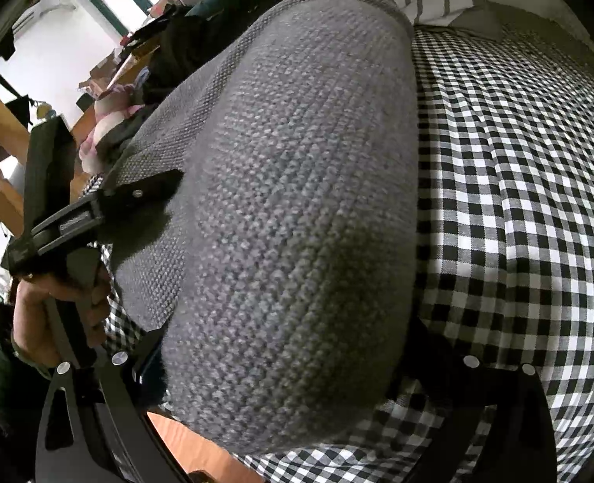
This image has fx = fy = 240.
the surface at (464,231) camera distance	150 mm
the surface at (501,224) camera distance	134 mm
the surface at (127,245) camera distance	179 mm
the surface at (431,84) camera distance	246 mm
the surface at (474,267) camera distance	135 mm
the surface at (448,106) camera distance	214 mm
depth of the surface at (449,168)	180 mm
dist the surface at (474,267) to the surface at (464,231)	30 mm
